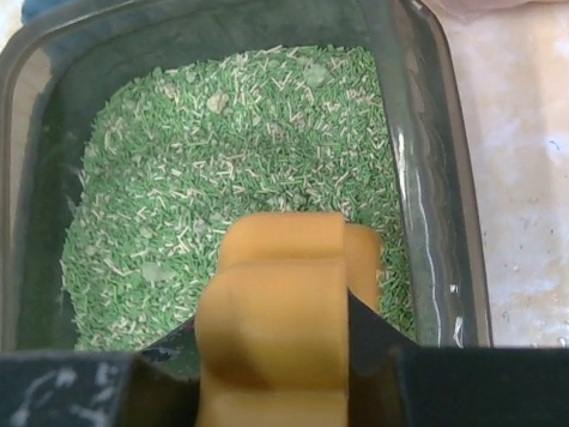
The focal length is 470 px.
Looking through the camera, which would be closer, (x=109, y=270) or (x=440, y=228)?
(x=440, y=228)

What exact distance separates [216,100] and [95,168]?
0.321ft

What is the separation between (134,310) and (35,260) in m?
0.067

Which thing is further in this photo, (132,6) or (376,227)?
(376,227)

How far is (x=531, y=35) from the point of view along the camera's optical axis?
273 millimetres

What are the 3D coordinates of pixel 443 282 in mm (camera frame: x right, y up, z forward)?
(63, -27, 185)

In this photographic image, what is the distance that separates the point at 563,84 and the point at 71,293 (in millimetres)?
326

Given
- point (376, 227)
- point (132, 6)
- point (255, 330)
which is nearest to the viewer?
point (255, 330)

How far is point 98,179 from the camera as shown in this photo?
32.0 cm

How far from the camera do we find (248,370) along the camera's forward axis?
7.3cm

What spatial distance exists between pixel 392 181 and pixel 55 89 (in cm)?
22.2

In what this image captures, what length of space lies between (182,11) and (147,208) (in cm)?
12.1

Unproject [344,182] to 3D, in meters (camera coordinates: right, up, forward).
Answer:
(0.036, 0.018, 0.278)

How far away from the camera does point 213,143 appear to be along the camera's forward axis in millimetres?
308

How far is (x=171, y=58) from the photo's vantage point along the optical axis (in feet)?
1.044

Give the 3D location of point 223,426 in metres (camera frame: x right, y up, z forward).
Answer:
(-0.009, -0.031, 0.070)

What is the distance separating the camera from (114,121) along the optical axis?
12.85 inches

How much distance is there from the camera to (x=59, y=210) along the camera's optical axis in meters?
0.311

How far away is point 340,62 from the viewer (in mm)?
288

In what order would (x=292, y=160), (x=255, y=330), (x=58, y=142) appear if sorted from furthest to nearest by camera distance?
(x=58, y=142) > (x=292, y=160) > (x=255, y=330)

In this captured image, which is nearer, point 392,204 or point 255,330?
point 255,330

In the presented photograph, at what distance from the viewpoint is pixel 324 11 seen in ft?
0.884

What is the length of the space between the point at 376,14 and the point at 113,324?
233 millimetres
